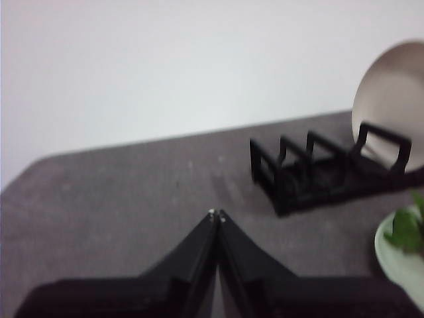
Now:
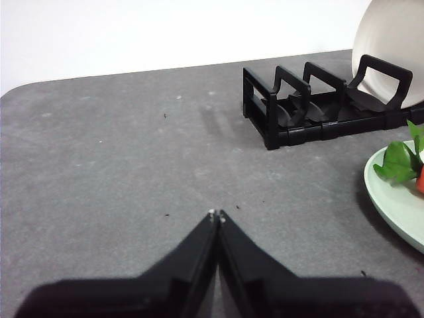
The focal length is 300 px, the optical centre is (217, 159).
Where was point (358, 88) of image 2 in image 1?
[361, 153]
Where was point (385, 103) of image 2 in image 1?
[388, 168]
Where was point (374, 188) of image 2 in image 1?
[386, 258]
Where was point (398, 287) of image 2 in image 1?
on the gripper
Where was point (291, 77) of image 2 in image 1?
[295, 147]
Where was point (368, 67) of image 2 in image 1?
[368, 132]
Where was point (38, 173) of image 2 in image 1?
[57, 249]
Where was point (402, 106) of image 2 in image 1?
[405, 171]
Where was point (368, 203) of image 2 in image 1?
[382, 274]
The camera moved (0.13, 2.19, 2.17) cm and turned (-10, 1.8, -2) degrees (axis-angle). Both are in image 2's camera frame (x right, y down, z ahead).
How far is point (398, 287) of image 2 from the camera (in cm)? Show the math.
In image 1: it moves with the camera, so can't triangulate
Depth: about 5.6 cm
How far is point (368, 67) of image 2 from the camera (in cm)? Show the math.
In image 1: (368, 132)
Lens distortion: small
With the camera's turn undone = (368, 132) rotated by (10, -1.8, 2) degrees = (362, 84)
Disparity in y = 84 - 67 = 17 px
Pixels from centre = 84 - 159 = -75 px
Depth = (focal length * move down - pixels from centre * move ahead) / disparity = (300 * 2.19 - (-75) * 2.17) / 17 = (657 - (-162.75)) / 17 = 819.75 / 17 = 48.2 cm
